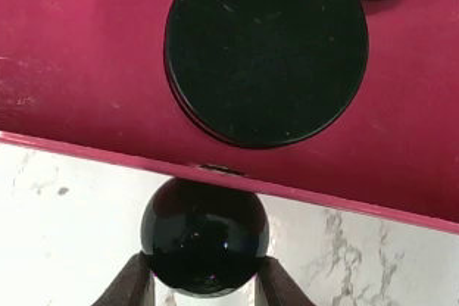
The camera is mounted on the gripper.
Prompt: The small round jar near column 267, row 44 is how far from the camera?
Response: The small round jar near column 267, row 44 sits about 13.0 cm away.

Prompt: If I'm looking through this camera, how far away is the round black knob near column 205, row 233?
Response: Around 13.7 cm.

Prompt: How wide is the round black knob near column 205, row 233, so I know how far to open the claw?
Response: Somewhere near 3.0 cm.

